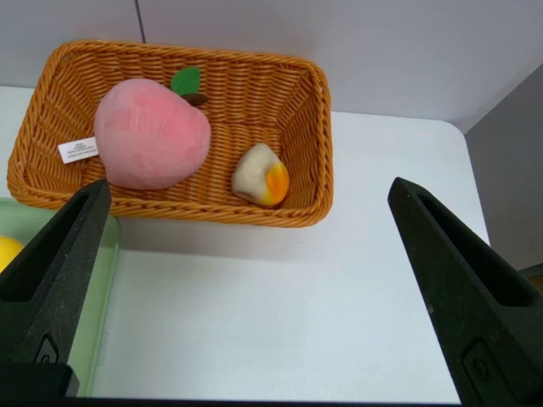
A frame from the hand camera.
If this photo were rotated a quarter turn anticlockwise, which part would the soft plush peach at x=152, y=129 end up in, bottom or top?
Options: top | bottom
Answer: bottom
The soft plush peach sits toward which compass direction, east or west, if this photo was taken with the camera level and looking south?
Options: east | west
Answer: east
